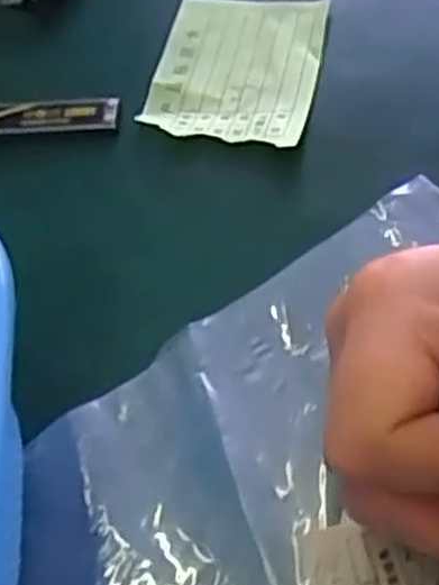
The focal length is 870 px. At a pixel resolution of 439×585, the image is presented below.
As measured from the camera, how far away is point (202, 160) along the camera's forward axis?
320 millimetres

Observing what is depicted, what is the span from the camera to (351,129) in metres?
0.32

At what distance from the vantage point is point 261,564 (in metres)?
0.23

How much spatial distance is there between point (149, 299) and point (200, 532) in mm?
86

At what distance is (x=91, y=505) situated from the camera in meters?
0.25

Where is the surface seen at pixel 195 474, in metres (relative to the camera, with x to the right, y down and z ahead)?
(-0.006, 0.050, 0.246)

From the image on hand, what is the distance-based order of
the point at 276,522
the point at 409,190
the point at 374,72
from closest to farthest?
the point at 276,522 → the point at 409,190 → the point at 374,72

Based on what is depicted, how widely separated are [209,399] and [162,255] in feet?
0.22

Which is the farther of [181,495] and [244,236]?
[244,236]

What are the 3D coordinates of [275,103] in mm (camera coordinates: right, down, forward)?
(22, -73, 331)

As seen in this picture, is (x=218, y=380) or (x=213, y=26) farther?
(x=213, y=26)

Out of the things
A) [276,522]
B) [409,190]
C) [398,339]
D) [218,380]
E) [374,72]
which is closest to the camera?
[398,339]

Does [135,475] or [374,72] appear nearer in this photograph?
[135,475]

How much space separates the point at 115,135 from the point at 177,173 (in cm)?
3.3

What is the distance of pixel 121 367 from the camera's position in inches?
11.02

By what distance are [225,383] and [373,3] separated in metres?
0.20

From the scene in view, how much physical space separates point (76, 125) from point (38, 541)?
0.527ft

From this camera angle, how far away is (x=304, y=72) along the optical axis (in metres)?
0.34

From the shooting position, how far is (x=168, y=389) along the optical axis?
0.26m

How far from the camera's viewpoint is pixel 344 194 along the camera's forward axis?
303 mm

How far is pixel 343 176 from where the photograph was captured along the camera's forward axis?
307 mm

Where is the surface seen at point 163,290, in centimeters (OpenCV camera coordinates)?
(-1.8, -0.1, 29.5)

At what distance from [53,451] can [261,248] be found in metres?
0.09
